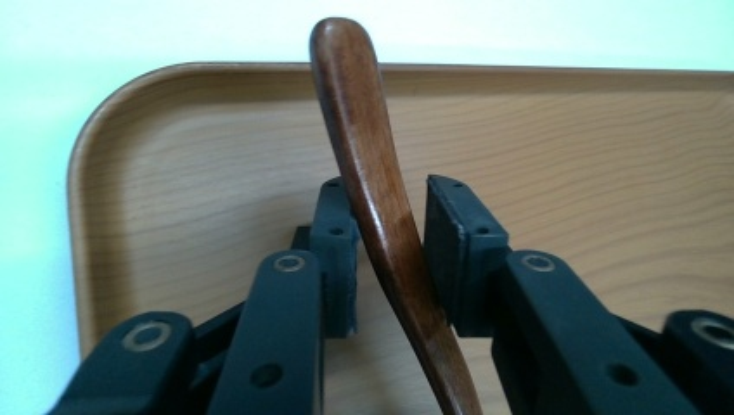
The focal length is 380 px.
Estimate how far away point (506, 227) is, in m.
0.142
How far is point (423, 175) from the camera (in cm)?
13.3
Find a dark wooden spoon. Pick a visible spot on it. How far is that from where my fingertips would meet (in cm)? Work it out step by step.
Where the fingertips would meet: pixel (400, 214), depth: about 11.2 cm
Dark wooden spoon: pixel (345, 68), depth: about 7.1 cm
Forward = object depth - fingertip depth = 7.1 - 11.2 = -4.1 cm
Right of the fingertips: about -1.4 cm
Down from the fingertips: about -2.8 cm
Total distance = sqrt(forward^2 + right^2 + down^2) = sqrt((-4.1)^2 + (-1.4)^2 + (-2.8)^2) = 5.2 cm
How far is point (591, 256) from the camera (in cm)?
15.5
